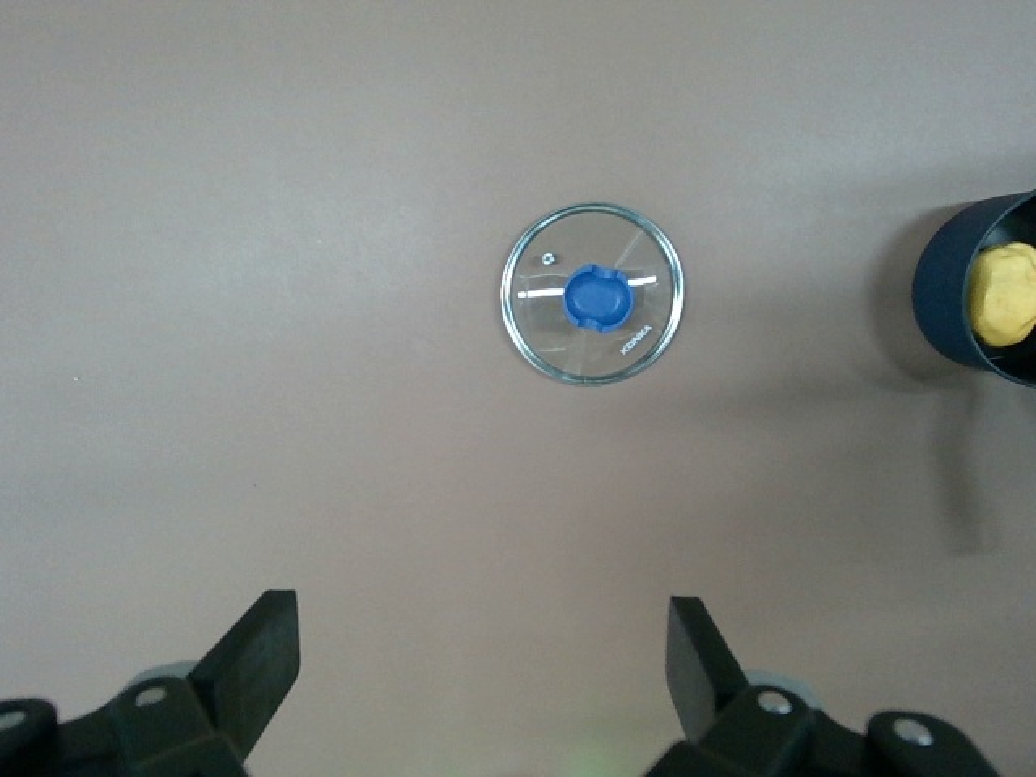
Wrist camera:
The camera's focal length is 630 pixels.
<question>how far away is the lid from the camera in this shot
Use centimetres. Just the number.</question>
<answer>55.7</answer>
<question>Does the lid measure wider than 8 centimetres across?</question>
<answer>Yes.</answer>
